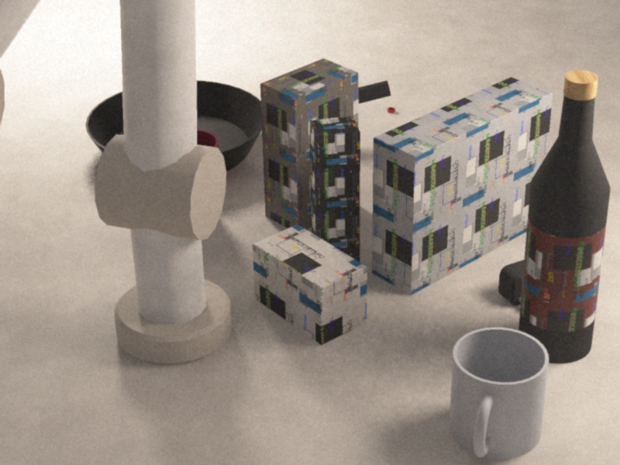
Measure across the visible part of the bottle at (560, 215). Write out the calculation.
Real size ≈ 7.4 cm
Endpoints: (528, 212), (606, 221)
Size in the image = √((606 - 528)² + (221 - 212)²) = 79 px
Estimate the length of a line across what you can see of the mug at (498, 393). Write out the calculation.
Real size ≈ 8.4 cm
Endpoints: (451, 391), (544, 395)
Size in the image = √((544 - 451)² + (395 - 391)²) = 93 px
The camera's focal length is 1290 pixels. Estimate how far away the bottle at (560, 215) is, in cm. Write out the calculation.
Depth = focal length · real size / size in the image = 1290 · 7.4 / 79 = 120.8 cm
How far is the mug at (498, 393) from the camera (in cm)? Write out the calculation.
Depth = focal length · real size / size in the image = 1290 · 8.4 / 93 = 116.5 cm
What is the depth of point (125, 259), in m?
1.490
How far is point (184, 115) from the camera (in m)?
1.218
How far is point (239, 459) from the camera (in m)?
1.190
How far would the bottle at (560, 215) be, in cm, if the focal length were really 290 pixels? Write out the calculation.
Depth = focal length · real size / size in the image = 290 · 7.4 / 79 = 27.2 cm
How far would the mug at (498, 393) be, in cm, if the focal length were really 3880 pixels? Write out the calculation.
Depth = focal length · real size / size in the image = 3880 · 8.4 / 93 = 350.5 cm
